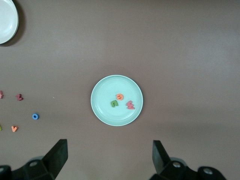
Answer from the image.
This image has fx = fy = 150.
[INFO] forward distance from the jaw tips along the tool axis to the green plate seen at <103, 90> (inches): 16.0
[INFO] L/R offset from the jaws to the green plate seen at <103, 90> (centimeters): left 5.4
